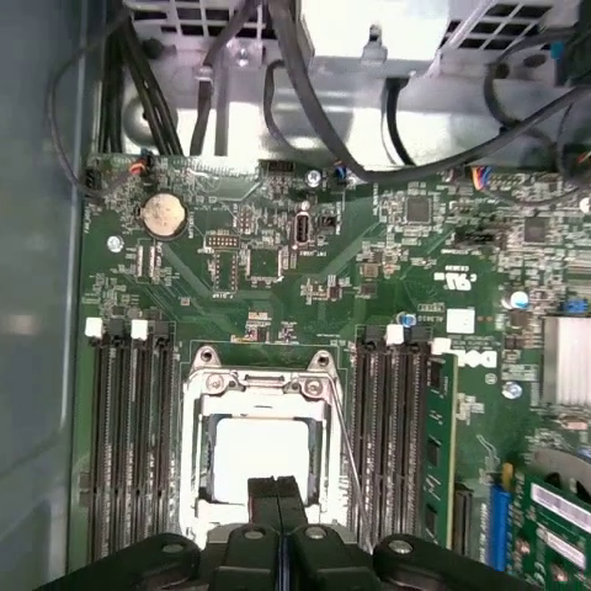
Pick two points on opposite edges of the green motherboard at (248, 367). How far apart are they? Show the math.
Actual size ≈ 23.0 cm
Edge pixels: (76, 361), (564, 379)
Size in pixels = √((564 − 76)² + (379 − 361)²) = 488 px
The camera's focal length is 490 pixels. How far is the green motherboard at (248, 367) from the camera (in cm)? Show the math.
Distance = focal length × actual size / size in pixels = 490 × 23.0 / 488 = 23.1 cm
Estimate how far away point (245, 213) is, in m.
0.237
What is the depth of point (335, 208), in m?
0.237
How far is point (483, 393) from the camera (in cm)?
23.5
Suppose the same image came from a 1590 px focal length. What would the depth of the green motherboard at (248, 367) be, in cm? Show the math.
Distance = focal length × actual size / size in pixels = 1590 × 23.0 / 488 = 74.9 cm
